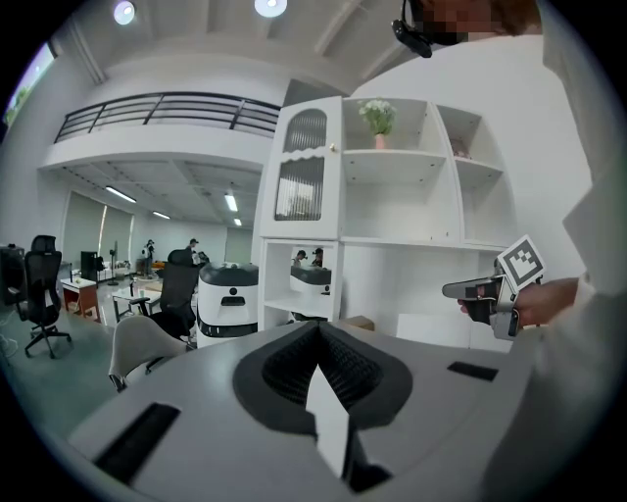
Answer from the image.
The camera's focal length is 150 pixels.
**Question:** Between the point at column 328, row 215 and the point at column 211, row 171, which is nearer the lens?
**Answer:** The point at column 328, row 215 is nearer the lens.

**Question:** Which is closer to where the photo was taken from, the point at column 377, row 133 or the point at column 189, row 165?
**Answer:** The point at column 377, row 133 is nearer the lens.

**Question:** Order the point at column 223, row 173 and the point at column 220, row 149 by distance to the camera: which is closest?
**Answer:** The point at column 220, row 149 is nearer.

**Question:** How far from the camera would you say the point at column 266, row 260 is?
**Answer:** The depth is 0.55 m.

**Question:** What distance separates the point at column 211, row 171 from the point at column 377, row 133?
**Answer:** Somewhere around 2.86 m.

